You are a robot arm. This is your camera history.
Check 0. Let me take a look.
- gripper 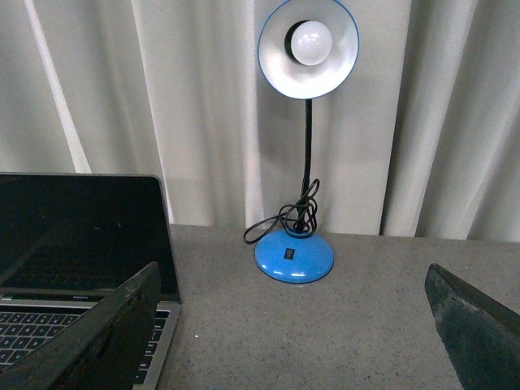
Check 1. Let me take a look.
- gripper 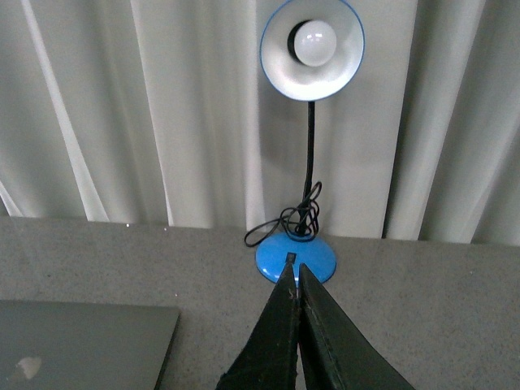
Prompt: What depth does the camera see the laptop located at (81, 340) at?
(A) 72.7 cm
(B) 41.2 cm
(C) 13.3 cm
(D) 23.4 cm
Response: (B) 41.2 cm

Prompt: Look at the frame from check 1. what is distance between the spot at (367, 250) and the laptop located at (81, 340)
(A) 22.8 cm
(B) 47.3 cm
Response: (B) 47.3 cm

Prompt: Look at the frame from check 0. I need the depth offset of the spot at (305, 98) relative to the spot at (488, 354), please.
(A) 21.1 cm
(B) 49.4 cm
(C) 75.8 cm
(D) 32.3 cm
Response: (D) 32.3 cm

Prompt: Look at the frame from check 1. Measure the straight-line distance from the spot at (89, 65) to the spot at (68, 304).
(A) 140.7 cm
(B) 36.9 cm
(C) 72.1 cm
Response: (B) 36.9 cm

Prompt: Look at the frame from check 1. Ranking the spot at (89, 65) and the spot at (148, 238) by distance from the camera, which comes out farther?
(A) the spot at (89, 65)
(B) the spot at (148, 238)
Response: (B) the spot at (148, 238)

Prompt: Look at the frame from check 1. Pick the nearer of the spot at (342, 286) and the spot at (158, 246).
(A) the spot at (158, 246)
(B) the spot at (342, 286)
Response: (B) the spot at (342, 286)

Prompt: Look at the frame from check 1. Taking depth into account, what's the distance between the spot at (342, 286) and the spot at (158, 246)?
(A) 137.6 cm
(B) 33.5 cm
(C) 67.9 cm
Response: (B) 33.5 cm

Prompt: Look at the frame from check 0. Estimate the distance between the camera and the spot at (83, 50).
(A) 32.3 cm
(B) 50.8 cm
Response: (B) 50.8 cm

